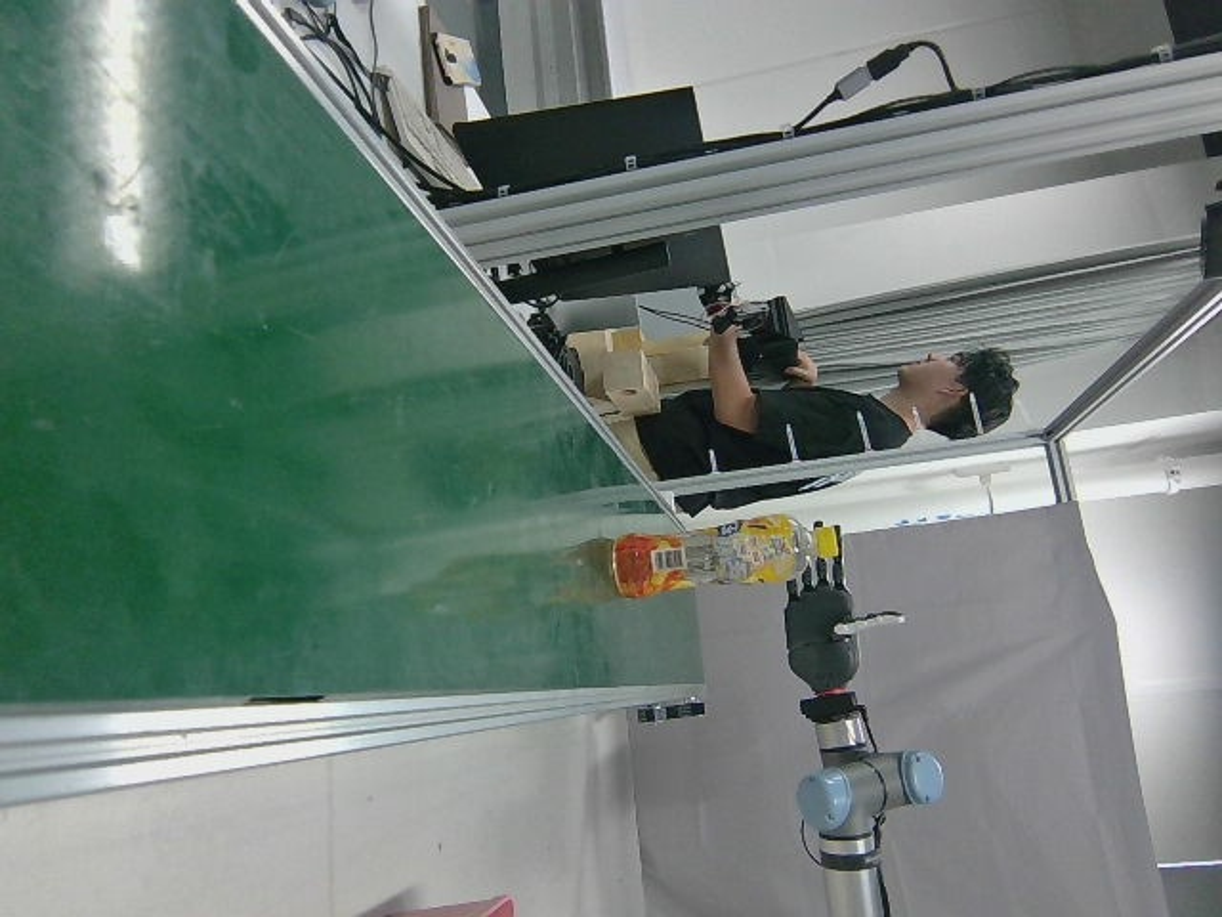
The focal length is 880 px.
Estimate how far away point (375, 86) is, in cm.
115.1
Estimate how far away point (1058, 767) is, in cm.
158.7
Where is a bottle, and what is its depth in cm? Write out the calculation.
Location: (676, 562)
Edges: (709, 528), (715, 581)
Size in pixels = sqrt((715 - 709)**2 + (581 - 528)**2) = 53 px
Real size ~ 6.1 cm
Distance = focal length * real size / size in pixels = 880 * 6.1 / 53 = 101.3 cm
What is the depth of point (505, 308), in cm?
61.3
